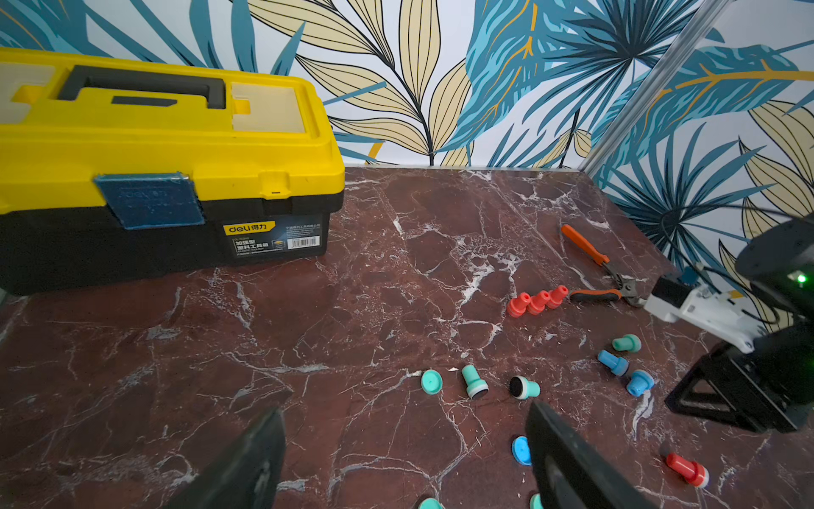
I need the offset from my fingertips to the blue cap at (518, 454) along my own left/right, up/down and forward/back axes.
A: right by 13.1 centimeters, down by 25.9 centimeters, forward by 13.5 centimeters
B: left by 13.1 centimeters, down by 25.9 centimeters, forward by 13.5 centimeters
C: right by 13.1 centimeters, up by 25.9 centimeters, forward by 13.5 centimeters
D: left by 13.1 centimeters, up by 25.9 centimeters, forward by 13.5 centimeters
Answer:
A: right by 13.1 centimeters, down by 25.9 centimeters, forward by 13.5 centimeters
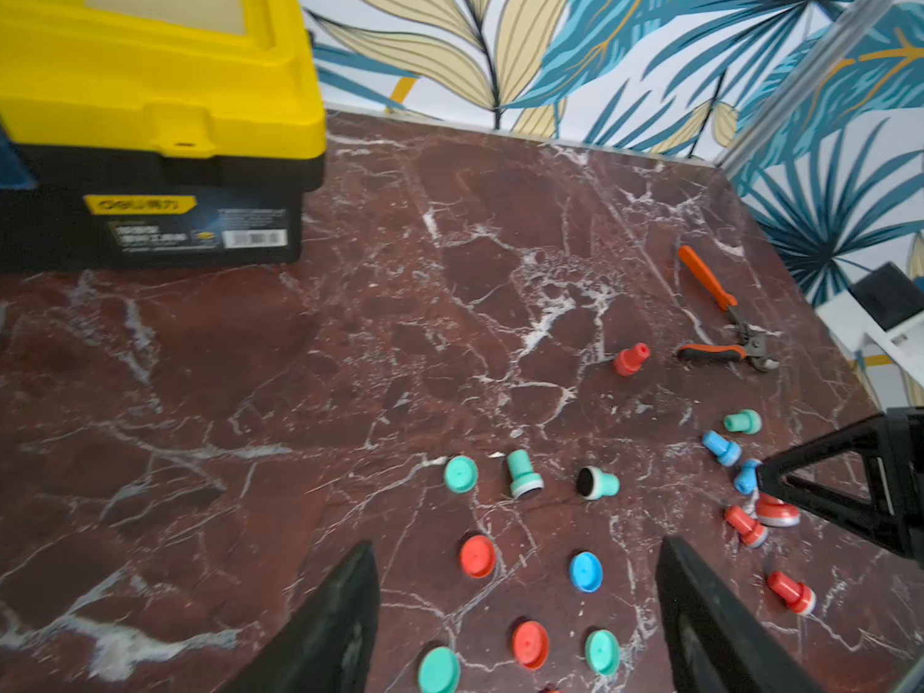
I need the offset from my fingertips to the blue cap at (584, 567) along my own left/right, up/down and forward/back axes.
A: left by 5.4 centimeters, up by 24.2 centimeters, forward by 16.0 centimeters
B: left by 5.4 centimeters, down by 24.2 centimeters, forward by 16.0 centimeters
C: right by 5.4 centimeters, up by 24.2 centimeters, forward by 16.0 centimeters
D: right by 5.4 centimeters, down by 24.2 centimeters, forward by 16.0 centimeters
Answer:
D: right by 5.4 centimeters, down by 24.2 centimeters, forward by 16.0 centimeters
